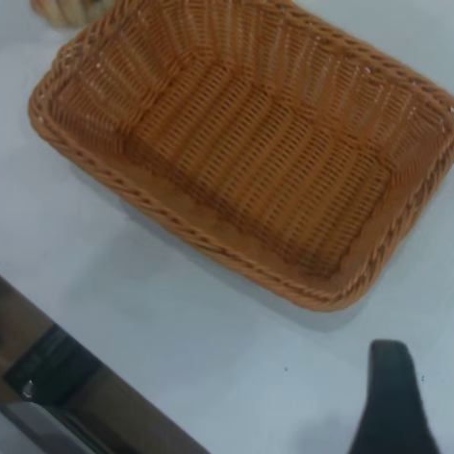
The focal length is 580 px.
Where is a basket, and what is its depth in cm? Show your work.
Position in the image: (250, 260)
Edges: (95, 23), (409, 228)
Span in the image = √((409 - 95)² + (228 - 23)²) = 375 px
Real span ≈ 29.1 cm
Depth = focal length · real span / span in the image = 580 · 29.1 / 375 = 45.0 cm
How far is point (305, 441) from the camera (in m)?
0.459
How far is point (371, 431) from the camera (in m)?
0.091
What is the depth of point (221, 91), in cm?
53.5
